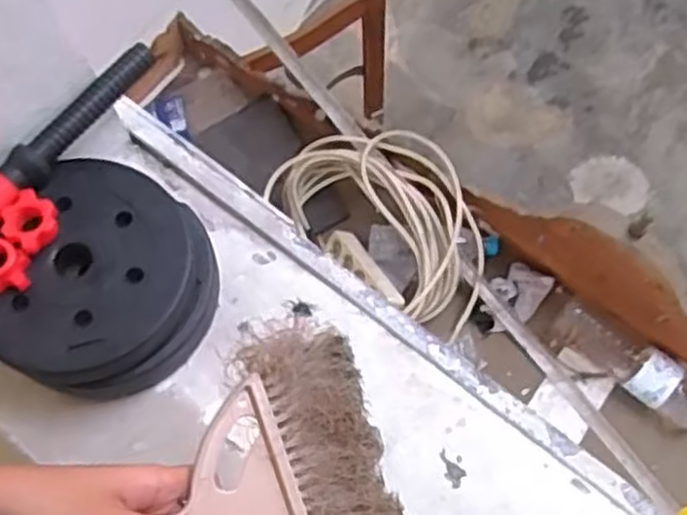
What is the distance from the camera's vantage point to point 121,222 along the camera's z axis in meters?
0.628

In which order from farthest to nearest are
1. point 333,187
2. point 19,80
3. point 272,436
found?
point 333,187, point 19,80, point 272,436

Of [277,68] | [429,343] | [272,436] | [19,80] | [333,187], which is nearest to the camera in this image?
[272,436]

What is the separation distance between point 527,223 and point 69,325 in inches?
31.78

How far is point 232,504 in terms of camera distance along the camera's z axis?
396 millimetres

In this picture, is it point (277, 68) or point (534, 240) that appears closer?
point (534, 240)

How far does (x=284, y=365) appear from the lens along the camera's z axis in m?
0.421

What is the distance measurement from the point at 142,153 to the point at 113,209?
108mm

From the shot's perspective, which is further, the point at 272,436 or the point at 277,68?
the point at 277,68

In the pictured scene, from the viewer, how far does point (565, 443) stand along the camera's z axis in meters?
0.611

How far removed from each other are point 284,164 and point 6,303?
77.5 centimetres

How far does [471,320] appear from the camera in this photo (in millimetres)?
1288

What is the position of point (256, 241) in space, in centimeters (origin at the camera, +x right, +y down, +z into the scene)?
(-7.7, -1.3, 68.5)

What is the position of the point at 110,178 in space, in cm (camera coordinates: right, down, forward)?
(-19.0, -6.3, 64.3)

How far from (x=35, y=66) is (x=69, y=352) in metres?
0.212

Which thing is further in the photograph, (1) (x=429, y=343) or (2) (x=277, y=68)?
(2) (x=277, y=68)

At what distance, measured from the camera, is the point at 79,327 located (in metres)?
0.587

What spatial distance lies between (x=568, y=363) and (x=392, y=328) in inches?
27.35

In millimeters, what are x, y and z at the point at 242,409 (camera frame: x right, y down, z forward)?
(-54, 82, 412)

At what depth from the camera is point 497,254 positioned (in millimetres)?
1320

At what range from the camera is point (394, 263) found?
1.340 meters

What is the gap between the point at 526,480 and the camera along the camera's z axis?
0.599m

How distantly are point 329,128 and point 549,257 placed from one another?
1.471 feet
